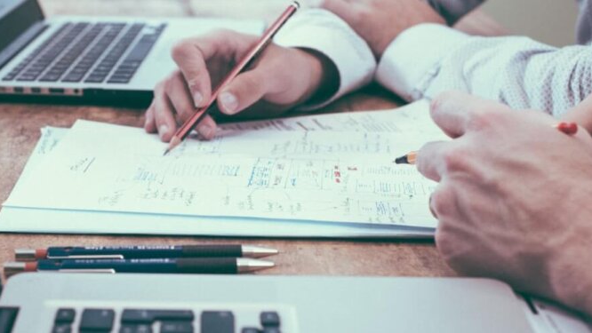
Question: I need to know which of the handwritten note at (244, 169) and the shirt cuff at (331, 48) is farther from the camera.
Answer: The shirt cuff.

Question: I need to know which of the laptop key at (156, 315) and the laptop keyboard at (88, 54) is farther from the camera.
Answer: The laptop keyboard.

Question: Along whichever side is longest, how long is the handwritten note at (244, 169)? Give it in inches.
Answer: 11.2 in.

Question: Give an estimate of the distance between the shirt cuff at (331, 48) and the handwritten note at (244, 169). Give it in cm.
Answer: 19.5 cm.

